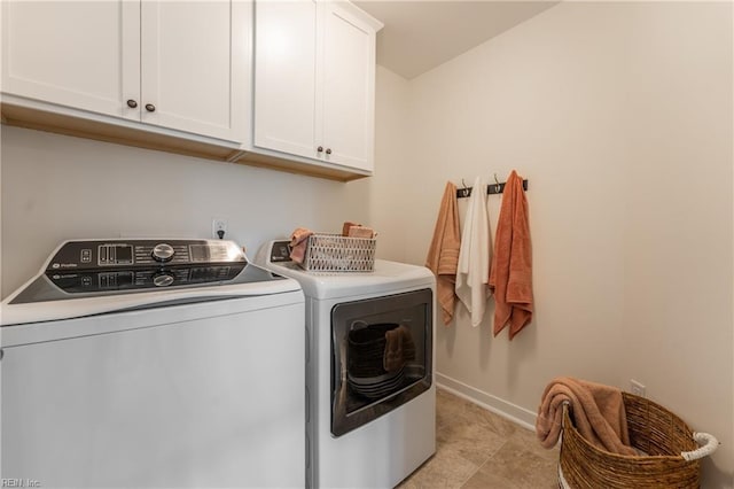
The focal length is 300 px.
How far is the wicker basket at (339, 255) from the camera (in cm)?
141.4
